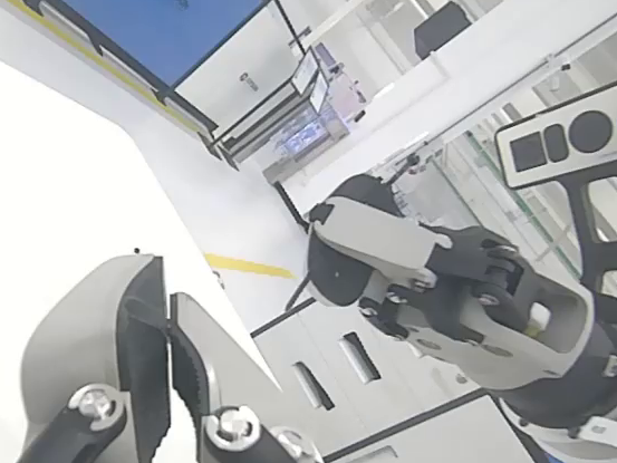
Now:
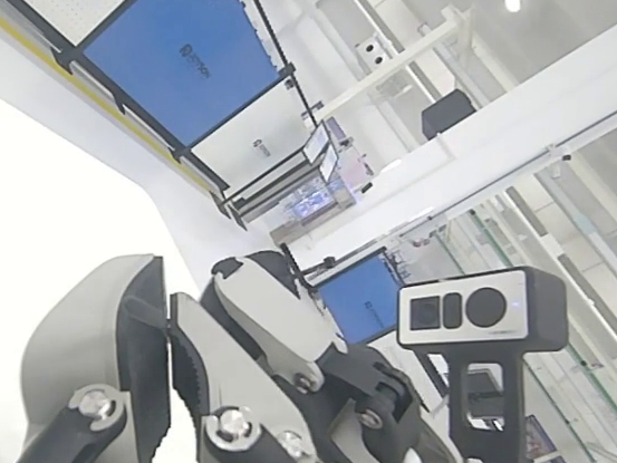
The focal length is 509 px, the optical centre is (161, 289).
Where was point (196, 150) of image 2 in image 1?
[181, 89]
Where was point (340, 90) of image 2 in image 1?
[328, 13]
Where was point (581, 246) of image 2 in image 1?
hidden
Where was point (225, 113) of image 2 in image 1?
[208, 46]
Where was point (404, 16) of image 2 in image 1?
out of view
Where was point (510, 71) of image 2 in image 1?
out of view
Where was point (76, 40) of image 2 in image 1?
out of view
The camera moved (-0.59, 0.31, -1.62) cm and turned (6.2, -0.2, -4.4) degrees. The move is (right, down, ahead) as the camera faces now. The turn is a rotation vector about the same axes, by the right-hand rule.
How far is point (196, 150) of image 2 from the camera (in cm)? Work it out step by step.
In image 1: (181, 89)
Lens distortion: small
Corrected for the turn = (181, 89) rotated by (-6.2, 0.2, 4.4) degrees = (195, 152)
Parallax in y = 152 - 150 = 2 px, too small to triangulate
Depth by eye ≈ 362.1 cm
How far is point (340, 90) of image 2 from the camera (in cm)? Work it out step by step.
In image 1: (328, 13)
Lens distortion: small
Corrected for the turn = (328, 13) rotated by (-6.2, 0.2, 4.4) degrees = (339, 93)
Parallax in y = 93 - 90 = 3 px, too small to triangulate
Depth by eye ≈ 453.2 cm
